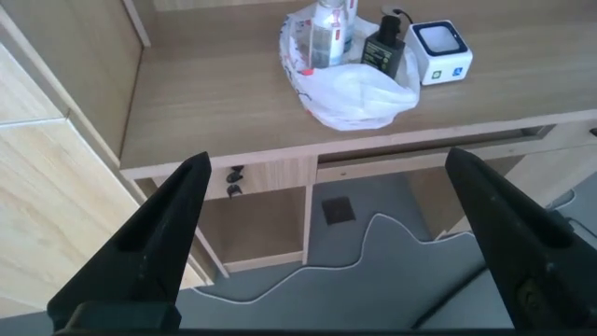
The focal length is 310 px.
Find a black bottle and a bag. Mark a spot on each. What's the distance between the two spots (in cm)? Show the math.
Black bottle: pixel (384, 47), depth ≈ 48.4 cm
Bag: pixel (355, 99), depth ≈ 46.0 cm
Gap across the image ≈ 10.3 cm
Depth gap = 48.4 - 46.0 = 2.4 cm
Total distance = √(gap across the image² + depth gap²) = √(10.3² + 2.4²) = 10.6 cm
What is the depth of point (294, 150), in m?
0.485
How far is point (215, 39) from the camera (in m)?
0.642
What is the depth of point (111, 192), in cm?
49.3
